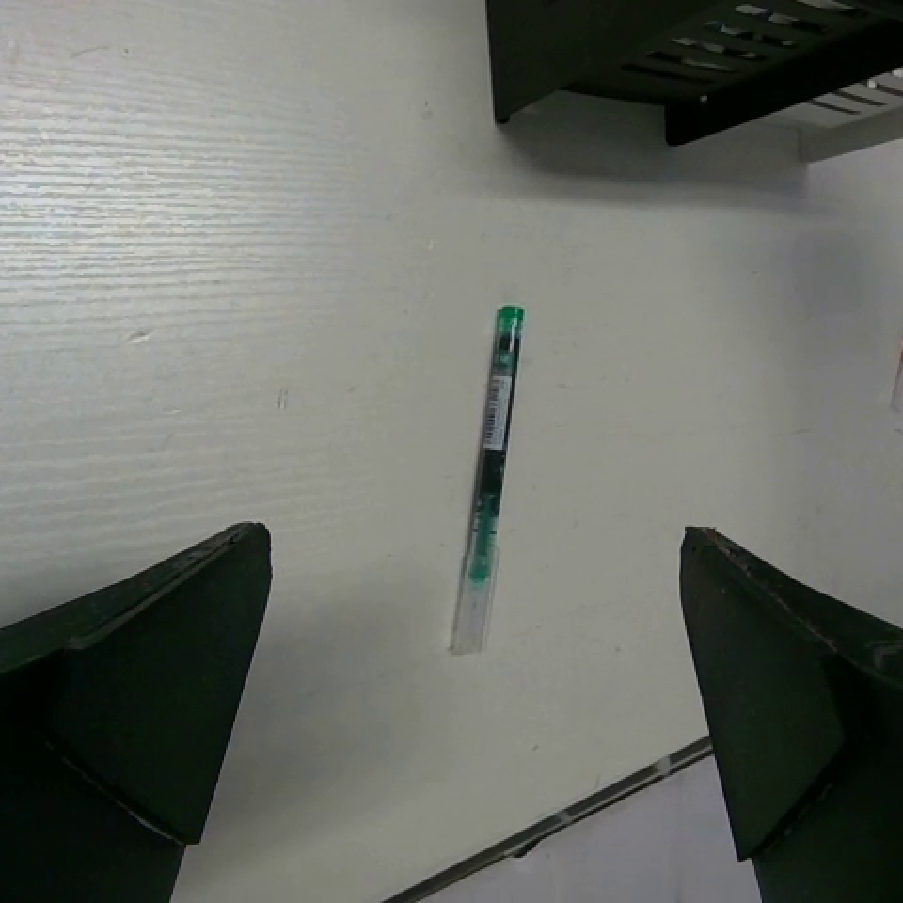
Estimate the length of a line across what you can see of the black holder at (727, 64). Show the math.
True size ≈ 14.5 cm
Edges: (493, 72), (885, 72)
Size in the image = 885 - 493 = 392 px
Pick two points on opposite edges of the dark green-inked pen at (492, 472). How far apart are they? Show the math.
True size ≈ 14.3 cm
Edges: (467, 653), (516, 306)
Size in the image = sqrt((516 - 467)^2 + (653 - 306)^2) = 350 px
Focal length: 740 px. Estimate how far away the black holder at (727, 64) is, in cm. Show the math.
Distance from the camera = focal length * true size / size in the image = 740 * 14.5 / 392 = 27.4 cm
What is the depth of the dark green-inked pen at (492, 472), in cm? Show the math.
Distance from the camera = focal length * true size / size in the image = 740 * 14.3 / 350 = 30.2 cm
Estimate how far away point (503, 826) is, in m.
0.32
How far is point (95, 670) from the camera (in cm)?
8.7
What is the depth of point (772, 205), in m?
0.40
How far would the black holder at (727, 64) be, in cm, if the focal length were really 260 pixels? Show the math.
Distance from the camera = focal length * true size / size in the image = 260 * 14.5 / 392 = 9.6 cm
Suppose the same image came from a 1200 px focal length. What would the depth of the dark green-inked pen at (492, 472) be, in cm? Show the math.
Distance from the camera = focal length * true size / size in the image = 1200 * 14.3 / 350 = 49.0 cm
